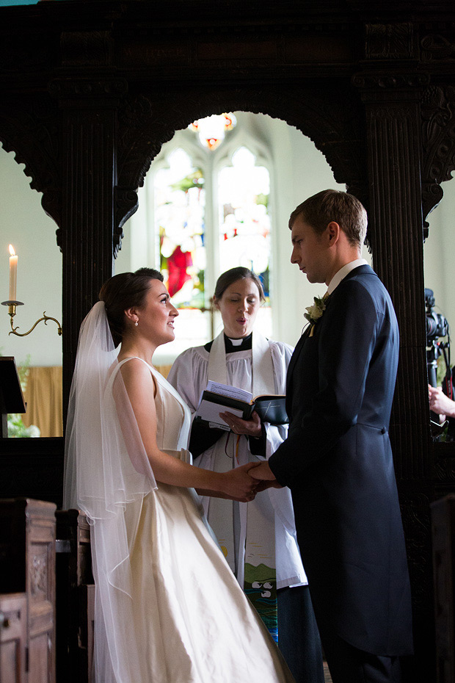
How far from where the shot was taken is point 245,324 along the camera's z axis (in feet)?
14.3

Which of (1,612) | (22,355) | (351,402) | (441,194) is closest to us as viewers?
(1,612)

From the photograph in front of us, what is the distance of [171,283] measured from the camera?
39.6 feet

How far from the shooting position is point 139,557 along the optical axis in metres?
2.90

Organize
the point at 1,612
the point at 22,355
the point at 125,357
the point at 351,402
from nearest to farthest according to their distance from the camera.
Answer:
the point at 1,612 → the point at 351,402 → the point at 125,357 → the point at 22,355

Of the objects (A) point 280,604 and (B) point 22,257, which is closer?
(A) point 280,604

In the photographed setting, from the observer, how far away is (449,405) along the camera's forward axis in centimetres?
428

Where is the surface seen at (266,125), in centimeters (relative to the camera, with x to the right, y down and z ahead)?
(68, -373, 1247)

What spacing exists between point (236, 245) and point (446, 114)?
324 inches

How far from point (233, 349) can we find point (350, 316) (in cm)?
169

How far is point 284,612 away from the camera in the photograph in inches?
150

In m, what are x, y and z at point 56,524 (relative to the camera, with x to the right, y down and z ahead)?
(-0.63, 0.67, 2.63)

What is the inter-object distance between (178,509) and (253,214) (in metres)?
9.75

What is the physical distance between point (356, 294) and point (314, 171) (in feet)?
31.1

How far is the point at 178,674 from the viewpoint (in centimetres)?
263

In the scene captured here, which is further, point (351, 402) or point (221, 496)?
point (221, 496)

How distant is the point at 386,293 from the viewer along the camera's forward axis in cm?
298

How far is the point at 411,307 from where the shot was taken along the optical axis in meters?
3.94

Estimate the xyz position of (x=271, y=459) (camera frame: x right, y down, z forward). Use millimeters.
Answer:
(177, 469, 2865)

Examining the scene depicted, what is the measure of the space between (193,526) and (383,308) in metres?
1.23

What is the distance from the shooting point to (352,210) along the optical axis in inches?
120

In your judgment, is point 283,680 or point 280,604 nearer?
point 283,680

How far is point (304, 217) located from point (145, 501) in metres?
1.39
